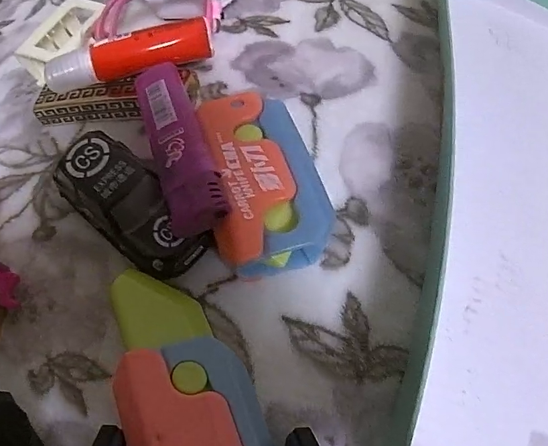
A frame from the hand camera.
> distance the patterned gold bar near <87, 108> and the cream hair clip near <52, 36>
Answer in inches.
2.3
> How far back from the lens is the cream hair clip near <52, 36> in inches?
7.3
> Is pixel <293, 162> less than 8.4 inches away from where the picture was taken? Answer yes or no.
Yes
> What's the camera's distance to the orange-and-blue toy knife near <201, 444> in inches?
3.8
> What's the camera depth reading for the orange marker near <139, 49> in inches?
6.3
